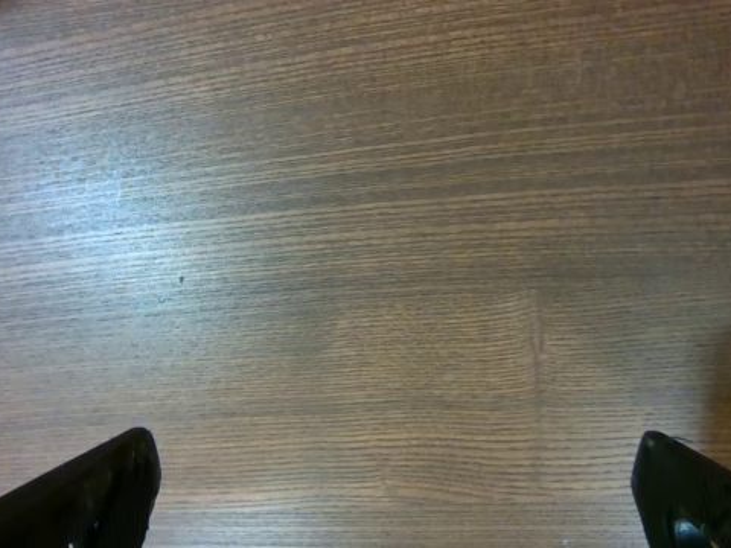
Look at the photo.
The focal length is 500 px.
[request] which one closer to camera, pixel (x=574, y=110) or pixel (x=186, y=245)? Answer in a sentence.
[reply] For pixel (x=574, y=110) versus pixel (x=186, y=245), closer to the camera is pixel (x=574, y=110).
[request] which one closer to camera, pixel (x=165, y=448) or pixel (x=695, y=160)? Answer in a sentence.
[reply] For pixel (x=165, y=448) versus pixel (x=695, y=160), closer to the camera is pixel (x=695, y=160).
[request] which one closer to camera, pixel (x=623, y=373) or pixel (x=108, y=419)? Answer in a sentence.
[reply] For pixel (x=623, y=373) versus pixel (x=108, y=419), closer to the camera is pixel (x=623, y=373).
